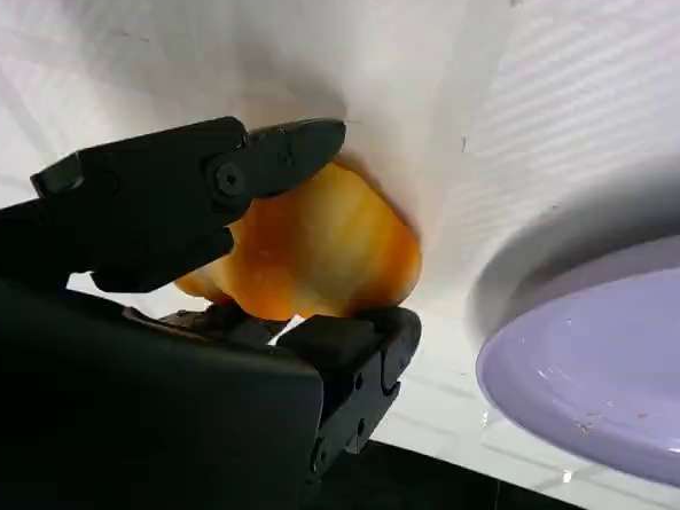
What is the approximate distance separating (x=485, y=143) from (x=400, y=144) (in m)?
0.025

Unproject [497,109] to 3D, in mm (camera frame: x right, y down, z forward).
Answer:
(42, -39, 122)

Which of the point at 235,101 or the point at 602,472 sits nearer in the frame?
the point at 235,101

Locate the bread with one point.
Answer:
(321, 257)

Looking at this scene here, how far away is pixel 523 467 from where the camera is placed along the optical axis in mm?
370

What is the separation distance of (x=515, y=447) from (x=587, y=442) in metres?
0.117

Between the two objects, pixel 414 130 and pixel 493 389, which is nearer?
pixel 414 130

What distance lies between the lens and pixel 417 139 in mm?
138

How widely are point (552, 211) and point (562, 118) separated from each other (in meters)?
0.035

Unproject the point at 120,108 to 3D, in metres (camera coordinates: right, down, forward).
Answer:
(-0.082, -0.055, 0.167)

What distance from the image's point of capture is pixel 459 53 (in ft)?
0.371

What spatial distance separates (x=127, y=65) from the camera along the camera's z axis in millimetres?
150

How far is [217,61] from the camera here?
138 mm

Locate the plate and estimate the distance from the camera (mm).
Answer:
(608, 365), 200 mm

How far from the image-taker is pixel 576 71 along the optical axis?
10.8cm

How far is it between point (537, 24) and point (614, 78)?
0.075 feet

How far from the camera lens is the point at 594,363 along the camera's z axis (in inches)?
7.93

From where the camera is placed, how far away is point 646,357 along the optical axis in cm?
18.8

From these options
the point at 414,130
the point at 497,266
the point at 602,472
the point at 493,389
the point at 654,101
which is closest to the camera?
the point at 654,101
